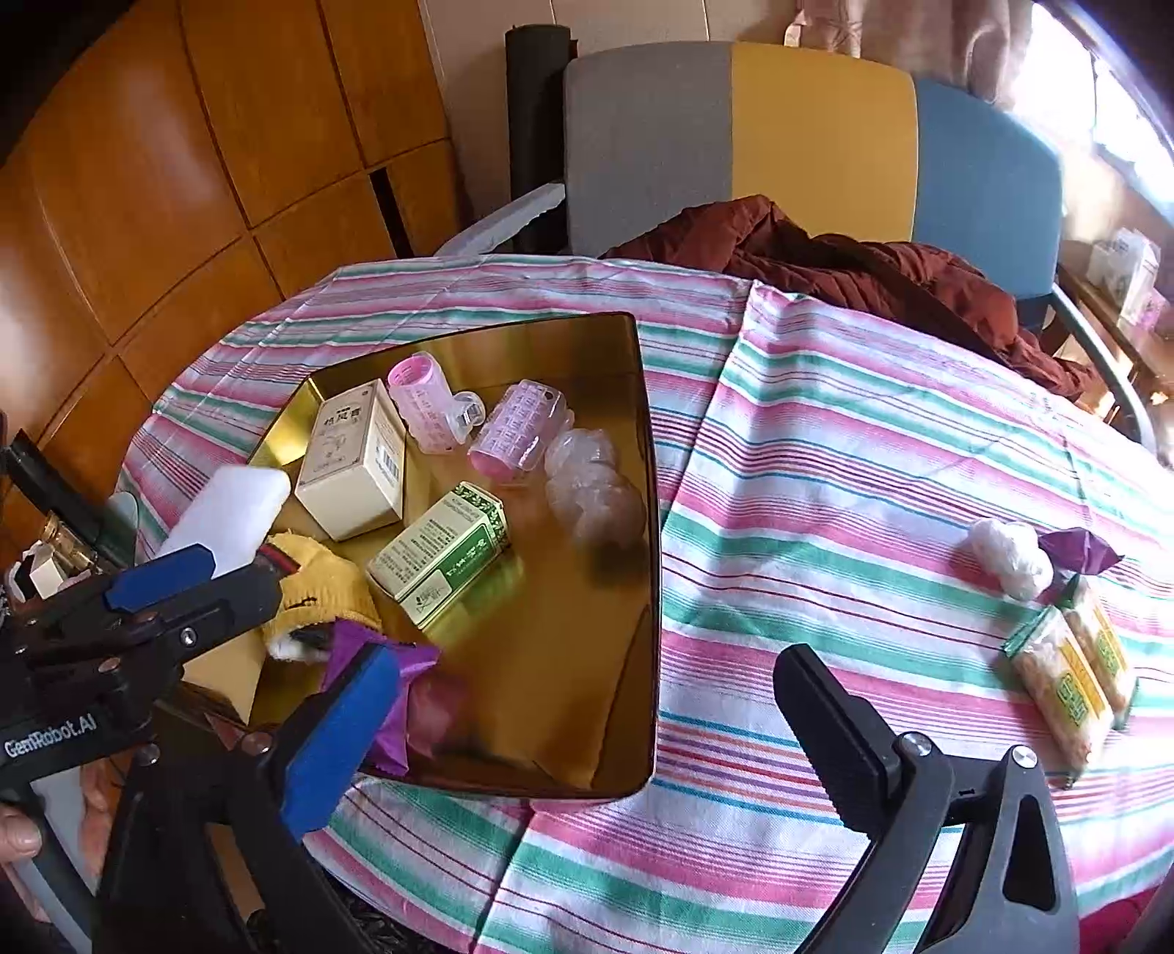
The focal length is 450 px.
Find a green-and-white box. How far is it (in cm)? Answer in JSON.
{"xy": [458, 538], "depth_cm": 20.8}
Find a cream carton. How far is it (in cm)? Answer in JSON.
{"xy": [352, 468], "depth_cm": 22.6}
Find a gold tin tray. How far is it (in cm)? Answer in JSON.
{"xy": [552, 641], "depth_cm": 20.8}
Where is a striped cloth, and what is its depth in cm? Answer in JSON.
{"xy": [829, 448], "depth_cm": 25.4}
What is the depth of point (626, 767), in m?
0.167
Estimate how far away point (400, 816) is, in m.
0.159
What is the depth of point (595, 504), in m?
0.206
